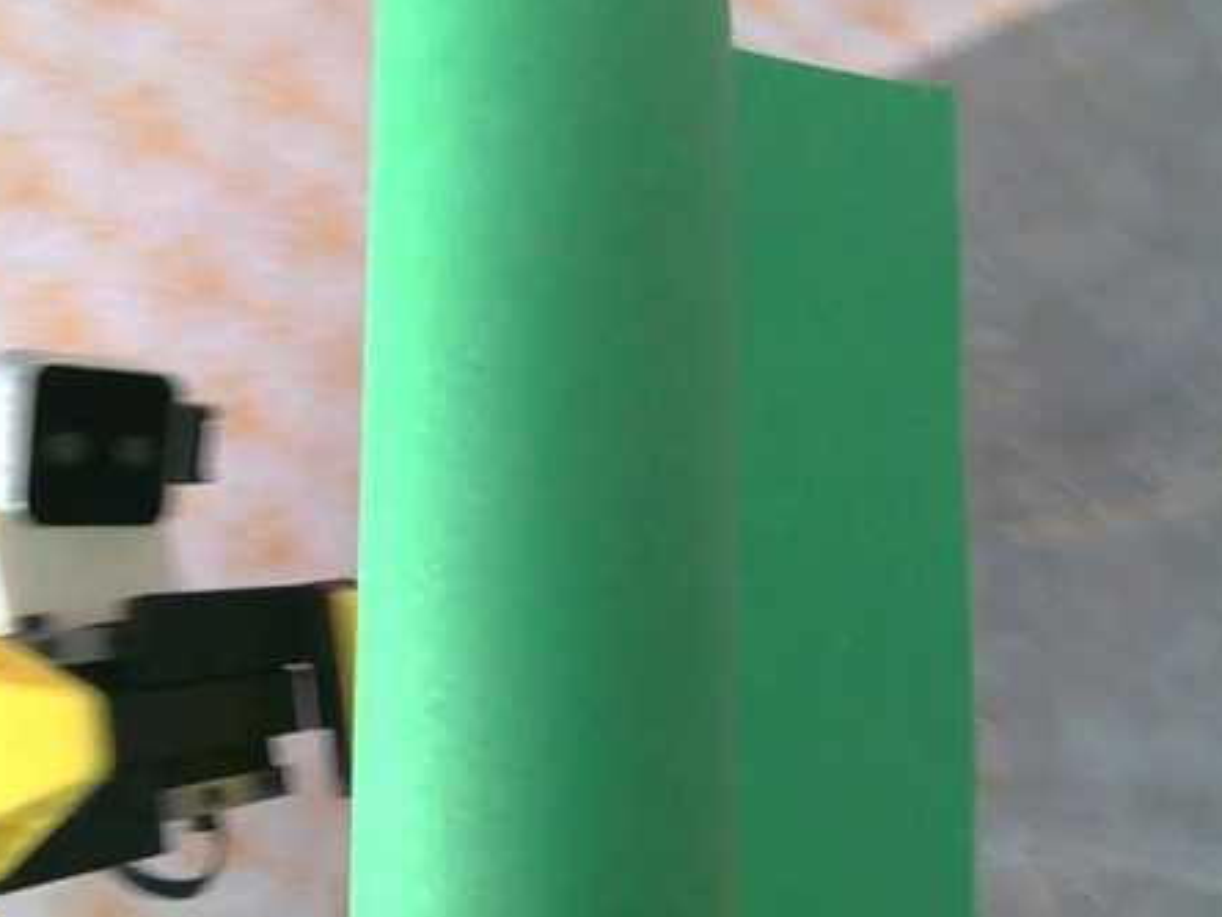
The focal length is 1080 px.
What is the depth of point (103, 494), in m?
0.282
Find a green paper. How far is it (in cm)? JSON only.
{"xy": [543, 857], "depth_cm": 5.4}
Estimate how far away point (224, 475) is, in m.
0.753
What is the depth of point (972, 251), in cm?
55.9
